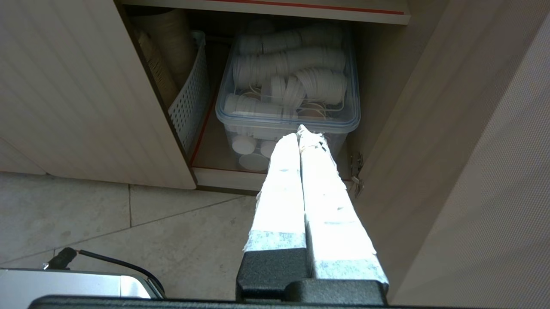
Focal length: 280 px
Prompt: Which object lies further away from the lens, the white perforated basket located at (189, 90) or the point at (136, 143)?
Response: white perforated basket located at (189, 90)

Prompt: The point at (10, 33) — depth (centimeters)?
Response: 38.3

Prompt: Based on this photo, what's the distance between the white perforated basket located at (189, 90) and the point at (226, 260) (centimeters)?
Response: 43.4

